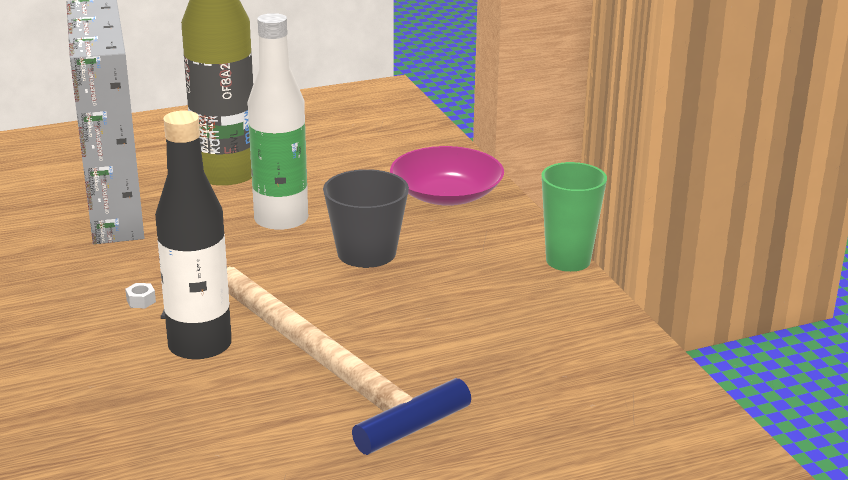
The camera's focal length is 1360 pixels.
The camera sees the bottle at 277,132 at a depth of 142 centimeters.
Checking the surface at 775,144 against the cup at 370,225, the farther from the camera turns out to be the surface at 775,144.
Between the hammer at 354,372 and the surface at 173,98, the one more in the foreground is the hammer at 354,372.
The estimated depth of the bowl at 448,174 from the camera is 159 centimeters.
Looking through the camera, the surface at 388,247 is about 140 centimeters away.
